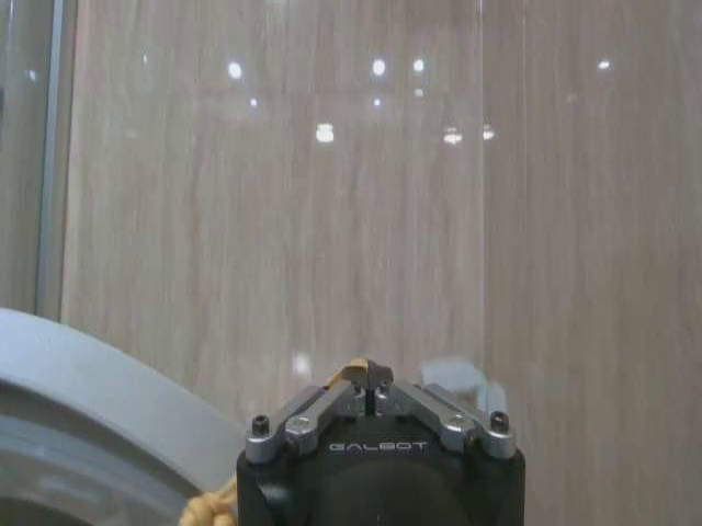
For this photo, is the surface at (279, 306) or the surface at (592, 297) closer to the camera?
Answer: The surface at (592, 297).
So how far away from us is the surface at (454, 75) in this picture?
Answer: 820 mm.
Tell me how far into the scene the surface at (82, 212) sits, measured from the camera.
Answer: 863 mm.
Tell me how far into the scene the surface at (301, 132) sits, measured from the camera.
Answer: 842 mm.
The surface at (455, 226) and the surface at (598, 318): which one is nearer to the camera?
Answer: The surface at (598, 318).
